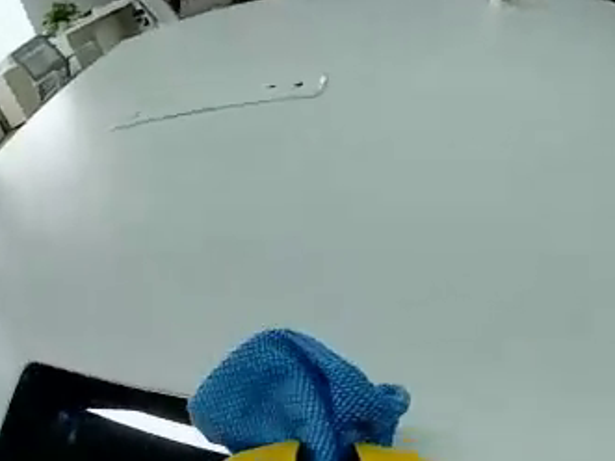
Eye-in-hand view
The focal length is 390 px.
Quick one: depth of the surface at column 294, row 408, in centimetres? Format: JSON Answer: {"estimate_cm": 10.4}
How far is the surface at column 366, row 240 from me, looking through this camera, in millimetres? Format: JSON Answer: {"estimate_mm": 242}
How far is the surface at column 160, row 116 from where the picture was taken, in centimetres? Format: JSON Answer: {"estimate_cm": 46.6}
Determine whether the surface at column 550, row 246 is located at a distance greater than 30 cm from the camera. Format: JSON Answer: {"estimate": false}
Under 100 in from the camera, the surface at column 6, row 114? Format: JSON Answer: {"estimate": false}
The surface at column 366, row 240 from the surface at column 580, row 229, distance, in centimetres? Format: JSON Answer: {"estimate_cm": 14.4}
